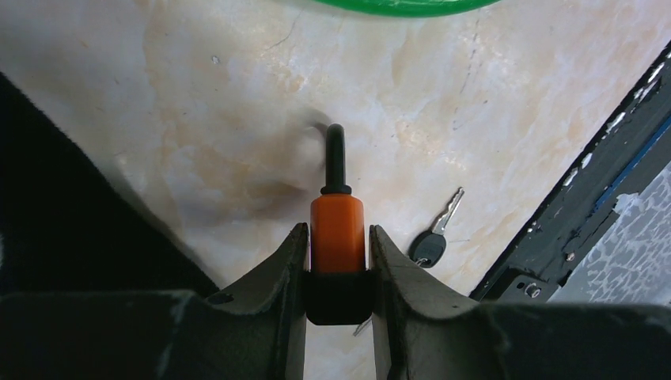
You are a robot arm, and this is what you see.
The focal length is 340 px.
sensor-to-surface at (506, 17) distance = 6.1 inches
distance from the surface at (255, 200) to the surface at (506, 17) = 5.6 inches
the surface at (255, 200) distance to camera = 5.8 inches
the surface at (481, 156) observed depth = 7.7 inches
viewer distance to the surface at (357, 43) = 5.2 inches
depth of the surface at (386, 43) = 5.4 inches
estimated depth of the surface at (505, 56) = 6.6 inches
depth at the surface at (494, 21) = 6.1 inches
